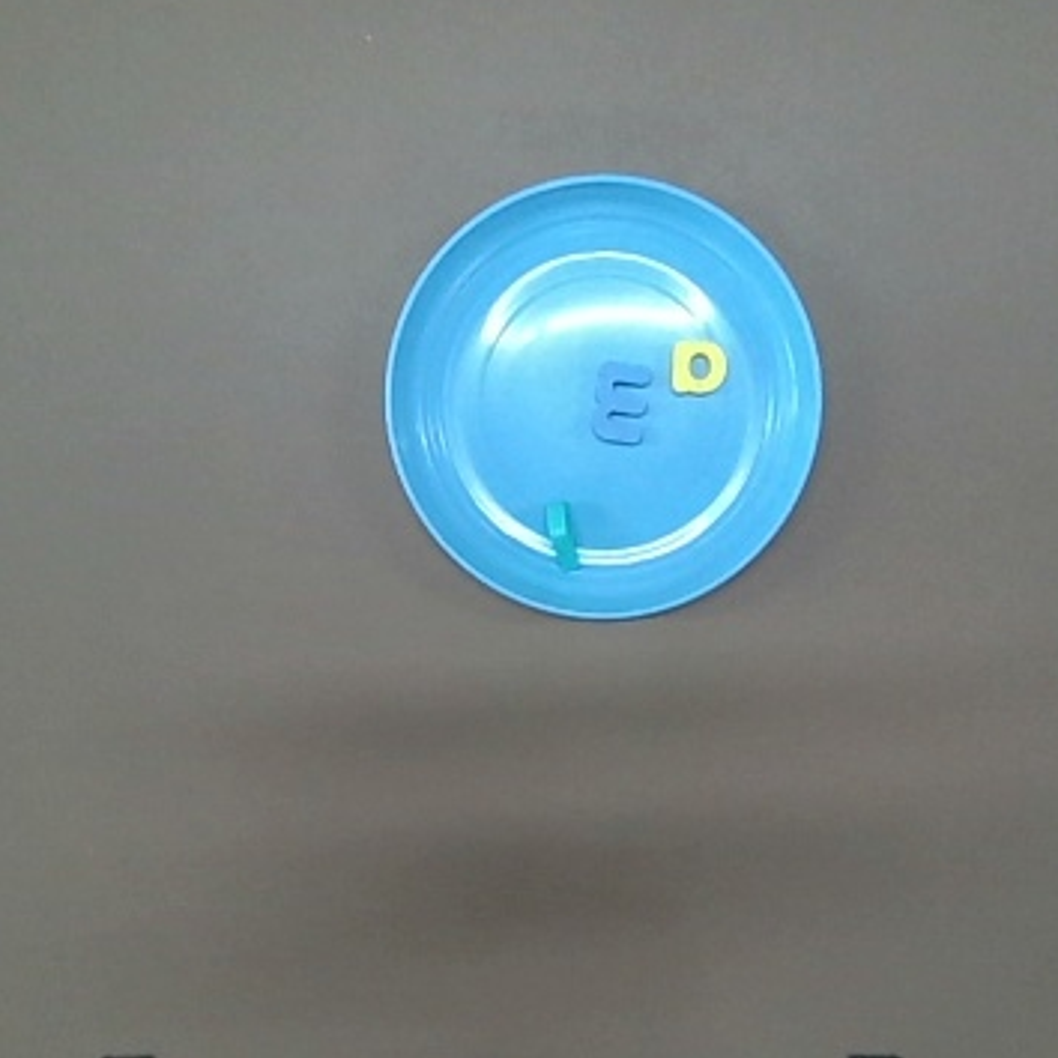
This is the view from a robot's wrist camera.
Q: Width across the blue plate at x=602, y=375, please. Use mm. Just the number.
A: 197
